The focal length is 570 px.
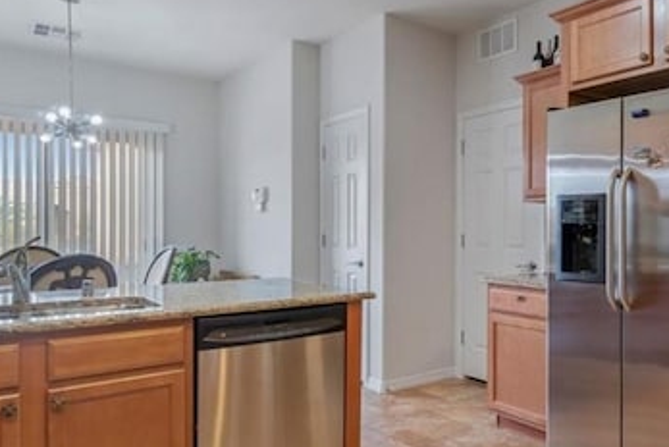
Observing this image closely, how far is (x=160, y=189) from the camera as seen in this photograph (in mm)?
6263

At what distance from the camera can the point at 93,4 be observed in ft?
14.7

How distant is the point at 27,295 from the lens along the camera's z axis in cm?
248

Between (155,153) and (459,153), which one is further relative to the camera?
(155,153)

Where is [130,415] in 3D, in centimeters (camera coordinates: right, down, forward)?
(-67, 65, 211)

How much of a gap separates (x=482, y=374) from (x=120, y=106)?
4.31 metres

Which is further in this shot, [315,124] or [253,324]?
[315,124]

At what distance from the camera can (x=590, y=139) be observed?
246cm

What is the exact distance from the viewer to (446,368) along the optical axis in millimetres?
4463

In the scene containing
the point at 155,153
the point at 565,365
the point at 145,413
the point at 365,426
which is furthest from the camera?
the point at 155,153

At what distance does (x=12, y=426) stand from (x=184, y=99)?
4885mm

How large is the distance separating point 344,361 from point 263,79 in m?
3.69

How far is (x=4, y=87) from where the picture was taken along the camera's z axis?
5672mm

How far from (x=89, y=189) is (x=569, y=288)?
4.82 metres

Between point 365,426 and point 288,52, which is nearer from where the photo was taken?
point 365,426

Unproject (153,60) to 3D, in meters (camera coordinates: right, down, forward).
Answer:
(-1.65, -1.54, 5.88)

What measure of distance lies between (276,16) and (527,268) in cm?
264

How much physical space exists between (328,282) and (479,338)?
1427 millimetres

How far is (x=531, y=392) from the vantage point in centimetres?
309

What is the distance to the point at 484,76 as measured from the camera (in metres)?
4.28

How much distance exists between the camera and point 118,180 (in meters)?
6.09

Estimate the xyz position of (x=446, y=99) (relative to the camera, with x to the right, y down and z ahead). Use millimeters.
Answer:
(904, -990, 4488)

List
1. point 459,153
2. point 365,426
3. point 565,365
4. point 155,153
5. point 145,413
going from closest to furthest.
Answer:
point 145,413
point 565,365
point 365,426
point 459,153
point 155,153
